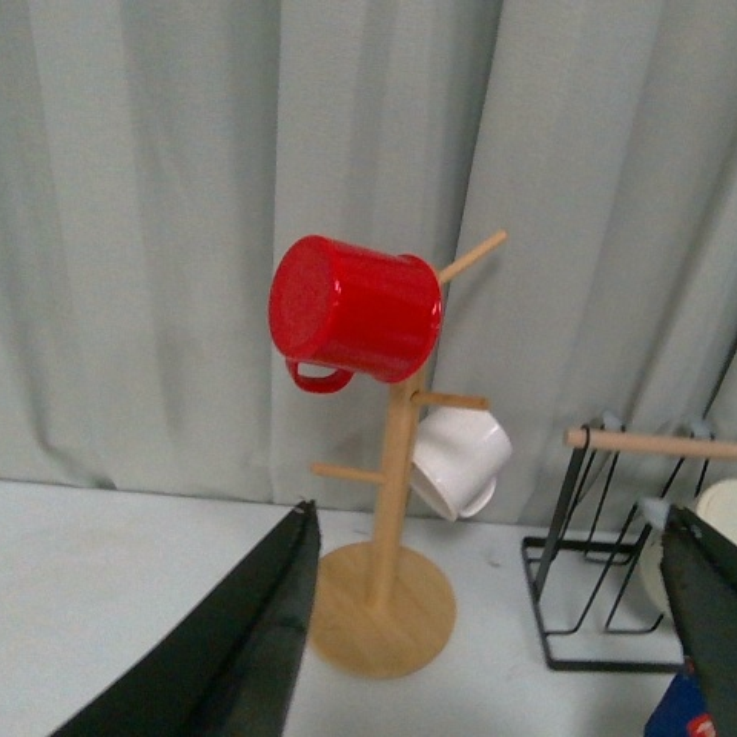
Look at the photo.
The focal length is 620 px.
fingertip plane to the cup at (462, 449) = 268 mm
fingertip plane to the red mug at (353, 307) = 197 mm
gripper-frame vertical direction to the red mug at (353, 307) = down
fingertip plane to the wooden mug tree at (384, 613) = 240 mm
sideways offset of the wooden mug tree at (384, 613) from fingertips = left: 39 mm
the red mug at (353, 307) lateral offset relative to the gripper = left: 42 mm
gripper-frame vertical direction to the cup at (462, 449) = down
